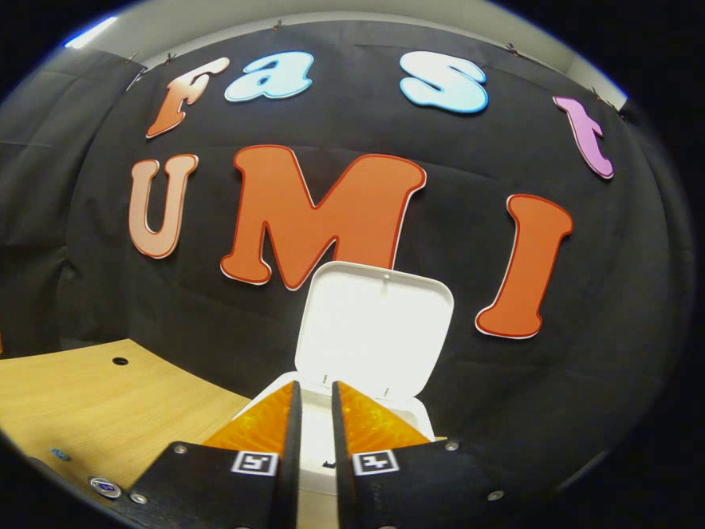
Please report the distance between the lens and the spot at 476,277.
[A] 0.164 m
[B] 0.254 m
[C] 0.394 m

C

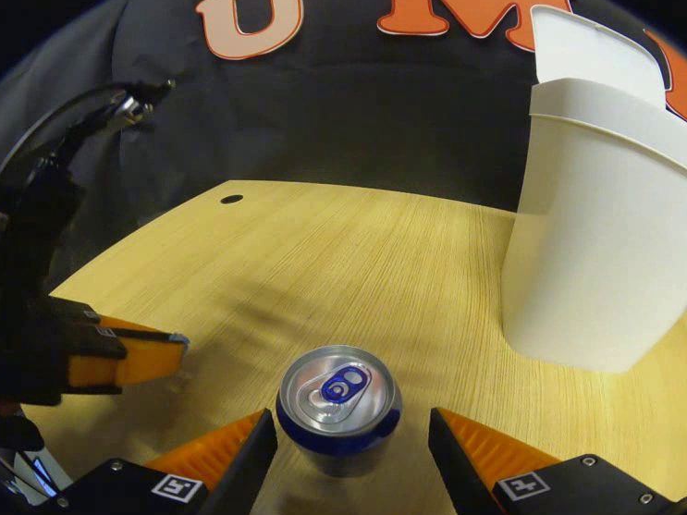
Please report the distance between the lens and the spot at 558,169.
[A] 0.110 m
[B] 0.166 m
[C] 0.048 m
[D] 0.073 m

B

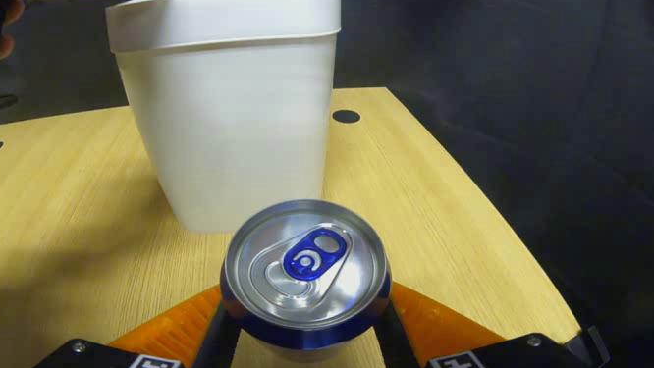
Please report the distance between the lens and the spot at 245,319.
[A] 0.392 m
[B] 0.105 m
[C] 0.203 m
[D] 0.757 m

B

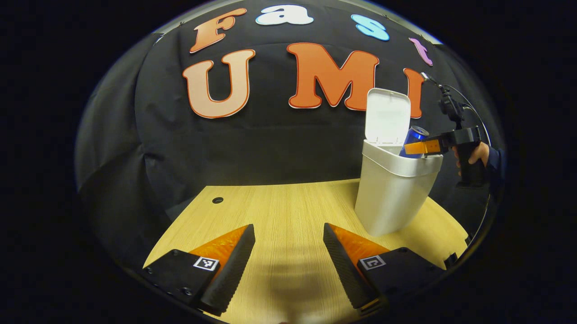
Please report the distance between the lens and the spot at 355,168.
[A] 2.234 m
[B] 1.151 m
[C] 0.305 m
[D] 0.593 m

D

